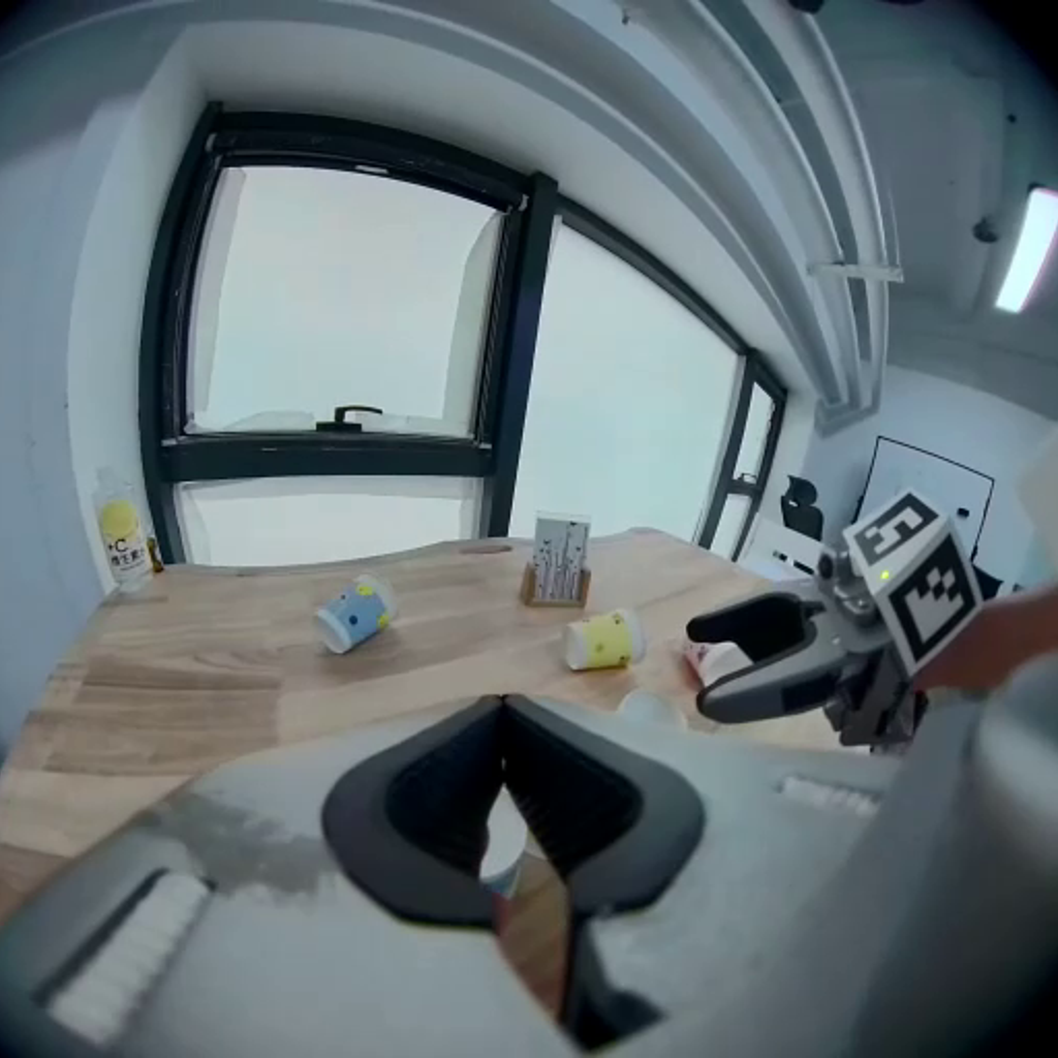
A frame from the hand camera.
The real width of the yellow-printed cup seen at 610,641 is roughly 0.062 meters.
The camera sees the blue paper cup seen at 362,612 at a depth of 0.325 meters.
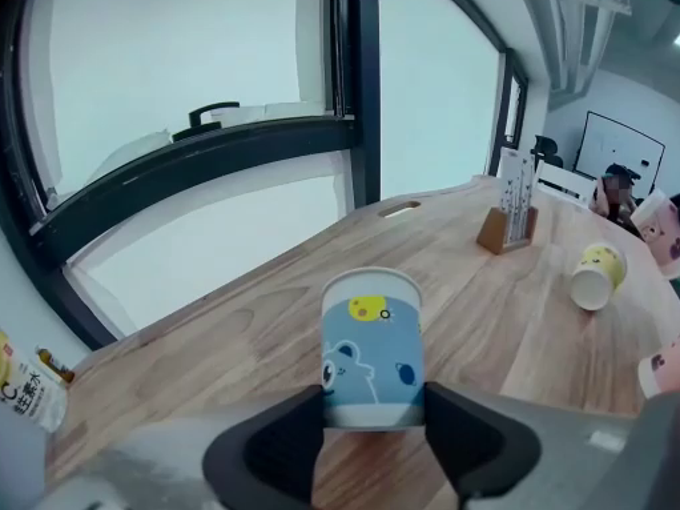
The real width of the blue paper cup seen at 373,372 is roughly 0.051 meters.
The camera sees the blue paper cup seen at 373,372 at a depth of 0.086 meters.
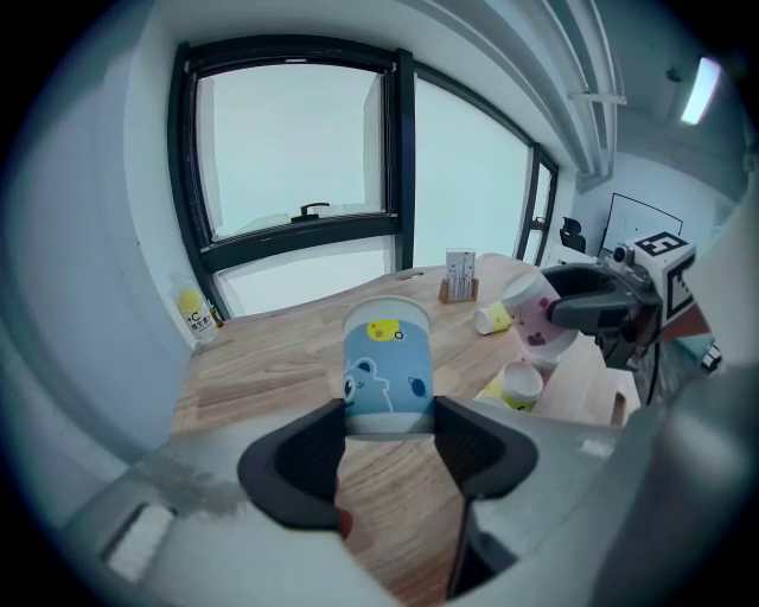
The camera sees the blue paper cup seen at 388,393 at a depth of 0.085 meters.
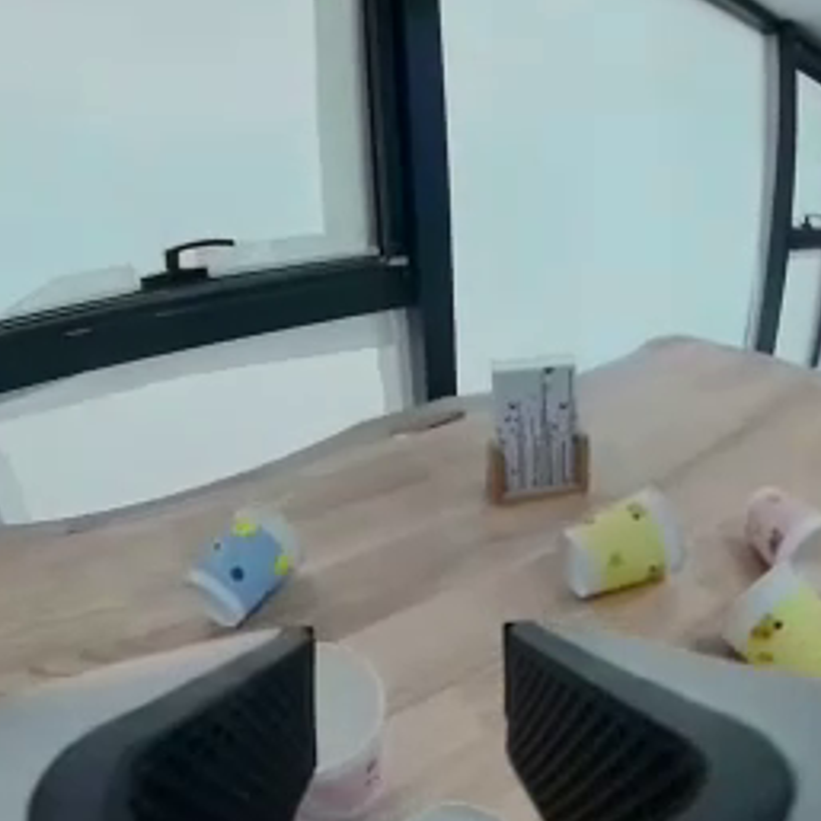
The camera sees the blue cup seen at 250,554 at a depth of 0.347 meters.
